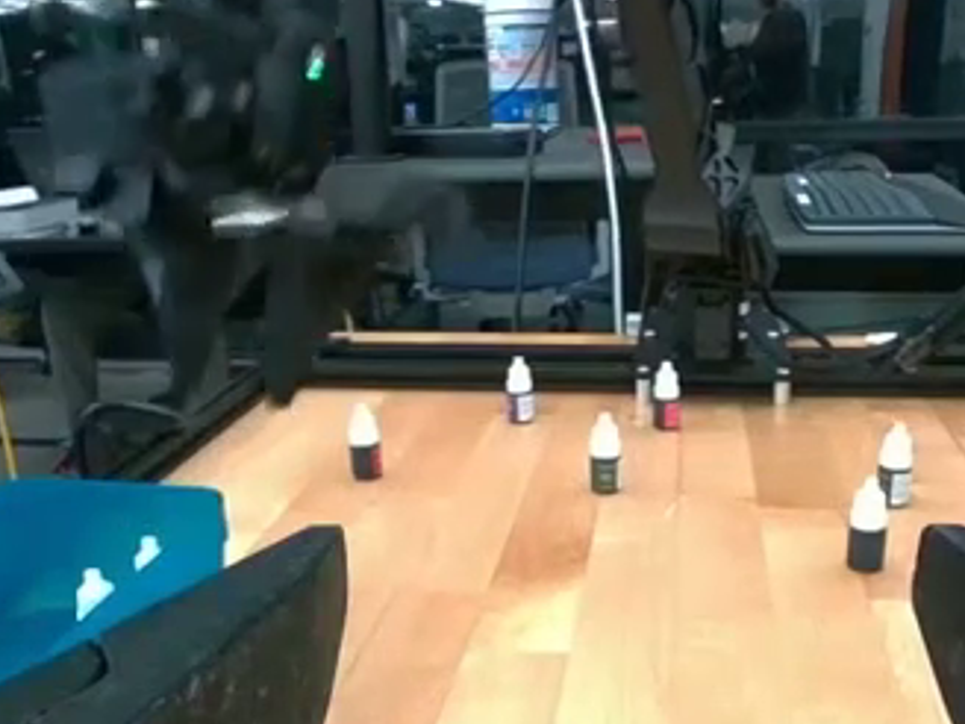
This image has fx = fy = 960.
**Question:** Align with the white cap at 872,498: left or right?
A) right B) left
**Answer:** A) right

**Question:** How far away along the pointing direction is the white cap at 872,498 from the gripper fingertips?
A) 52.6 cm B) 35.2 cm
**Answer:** B) 35.2 cm

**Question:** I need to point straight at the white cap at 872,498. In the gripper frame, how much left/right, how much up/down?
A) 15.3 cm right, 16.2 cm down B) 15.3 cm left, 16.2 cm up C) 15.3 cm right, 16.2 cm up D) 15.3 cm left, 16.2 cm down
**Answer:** A) 15.3 cm right, 16.2 cm down

